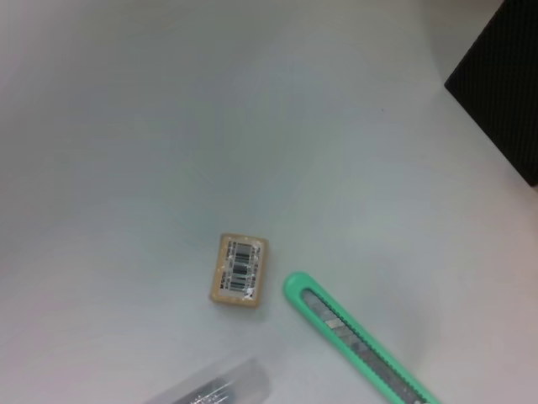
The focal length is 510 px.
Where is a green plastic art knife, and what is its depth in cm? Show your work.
Location: (363, 351)
Edge pixels: (347, 357), (369, 334)
Apparent size = √((369 - 347)² + (357 - 334)²) = 32 px
Physical size ≈ 1.5 cm
Distance = focal length · physical size / apparent size = 510 · 1.5 / 32 = 23.9 cm
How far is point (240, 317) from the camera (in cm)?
24.0
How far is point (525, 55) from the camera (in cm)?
21.3
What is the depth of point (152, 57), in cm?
27.4
